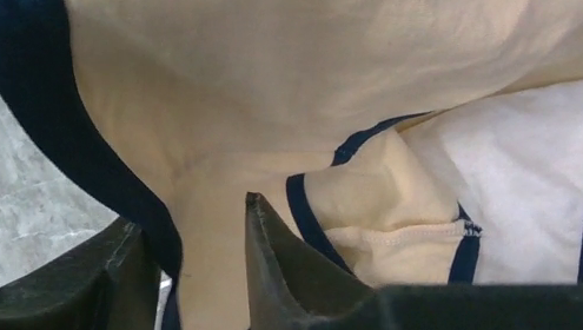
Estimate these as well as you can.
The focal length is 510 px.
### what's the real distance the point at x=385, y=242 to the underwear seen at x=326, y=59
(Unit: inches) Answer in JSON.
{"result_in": 3.4}

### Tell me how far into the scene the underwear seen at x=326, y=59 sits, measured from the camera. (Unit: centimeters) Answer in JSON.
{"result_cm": 12.0}

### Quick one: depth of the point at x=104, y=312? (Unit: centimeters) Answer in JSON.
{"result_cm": 7.1}

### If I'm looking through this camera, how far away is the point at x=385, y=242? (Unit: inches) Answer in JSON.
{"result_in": 7.3}

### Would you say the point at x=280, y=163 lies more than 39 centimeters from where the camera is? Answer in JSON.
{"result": false}

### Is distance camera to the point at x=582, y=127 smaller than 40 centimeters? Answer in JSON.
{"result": true}

